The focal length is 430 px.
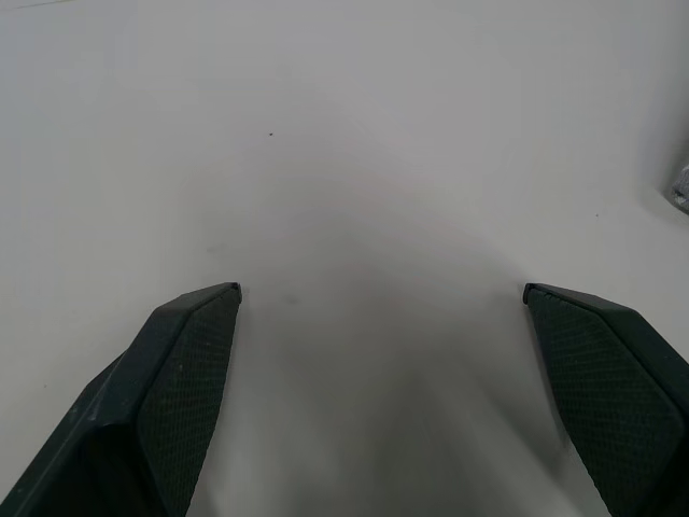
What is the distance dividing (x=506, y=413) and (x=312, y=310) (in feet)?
0.158

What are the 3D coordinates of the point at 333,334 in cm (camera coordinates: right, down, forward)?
(-0.2, 1.7, 9.9)

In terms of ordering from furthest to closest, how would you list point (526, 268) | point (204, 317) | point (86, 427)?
point (526, 268) → point (204, 317) → point (86, 427)

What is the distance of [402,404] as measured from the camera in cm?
9.1

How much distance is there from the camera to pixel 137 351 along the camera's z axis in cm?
6.4

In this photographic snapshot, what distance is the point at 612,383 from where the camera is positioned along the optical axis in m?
0.067

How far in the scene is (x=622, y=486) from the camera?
6.5 centimetres

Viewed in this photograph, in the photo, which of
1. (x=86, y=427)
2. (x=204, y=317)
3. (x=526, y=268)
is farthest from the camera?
(x=526, y=268)

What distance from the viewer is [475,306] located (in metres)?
0.101

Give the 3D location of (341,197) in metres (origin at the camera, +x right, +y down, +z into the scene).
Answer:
(0.000, -0.017, 0.116)

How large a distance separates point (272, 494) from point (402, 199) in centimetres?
7.6

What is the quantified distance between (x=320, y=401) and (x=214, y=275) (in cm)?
4.2

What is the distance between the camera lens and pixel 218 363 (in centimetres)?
8.0

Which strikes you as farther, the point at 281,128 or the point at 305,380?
the point at 281,128

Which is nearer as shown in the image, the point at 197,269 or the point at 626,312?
the point at 626,312

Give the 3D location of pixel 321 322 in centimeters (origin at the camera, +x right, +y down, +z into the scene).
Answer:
(-0.5, 1.5, 10.1)

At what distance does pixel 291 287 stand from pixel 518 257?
0.188 ft

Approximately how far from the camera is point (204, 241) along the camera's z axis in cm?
11.3

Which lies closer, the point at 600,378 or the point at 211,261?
the point at 600,378

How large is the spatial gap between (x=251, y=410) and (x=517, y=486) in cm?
5.6

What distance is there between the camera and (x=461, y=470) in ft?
0.279

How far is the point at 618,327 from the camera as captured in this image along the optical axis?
0.068m
